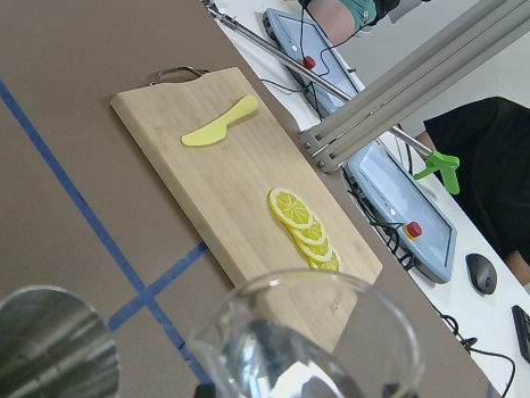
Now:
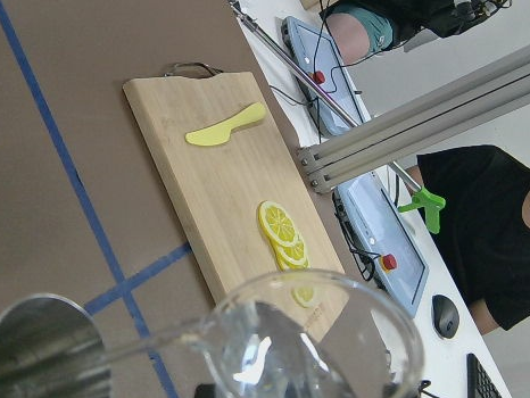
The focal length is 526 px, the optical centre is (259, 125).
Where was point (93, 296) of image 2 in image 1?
[117, 308]
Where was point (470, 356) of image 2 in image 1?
[515, 308]
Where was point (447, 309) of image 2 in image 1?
[482, 266]
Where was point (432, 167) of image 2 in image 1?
[441, 130]
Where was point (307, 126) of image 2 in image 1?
[306, 112]
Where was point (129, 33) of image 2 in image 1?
[107, 50]
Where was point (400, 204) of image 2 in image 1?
[416, 171]
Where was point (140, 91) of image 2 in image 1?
[128, 104]
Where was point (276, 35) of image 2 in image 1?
[259, 29]
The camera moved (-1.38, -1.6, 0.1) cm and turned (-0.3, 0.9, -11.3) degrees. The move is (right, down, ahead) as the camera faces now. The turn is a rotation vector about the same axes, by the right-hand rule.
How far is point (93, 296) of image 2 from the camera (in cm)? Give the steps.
Same point in image 1: (117, 308)
Lens distortion: small
Corrected for the turn = (117, 308) rotated by (0.3, -0.9, 11.3) degrees = (75, 274)
Parallax in y = 274 − 296 = -22 px
Pixels from centre = 274 − 125 = 149 px
Depth = (focal length × move down − pixels from centre × move ahead) ÷ parallax = (526 × (-1.6) − 149 × 0.1) ÷ (-22) = (-841.6 − 14.9) ÷ (-22) = -856.5 ÷ (-22) = 38.9 cm
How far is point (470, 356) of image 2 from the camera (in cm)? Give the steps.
Same point in image 1: (515, 308)
Lens distortion: small
Corrected for the turn = (515, 308) rotated by (0.3, -0.9, 11.3) degrees = (464, 349)
Parallax in y = 349 − 356 = -7 px, too small to triangulate
Estimated depth ≈ 123.9 cm
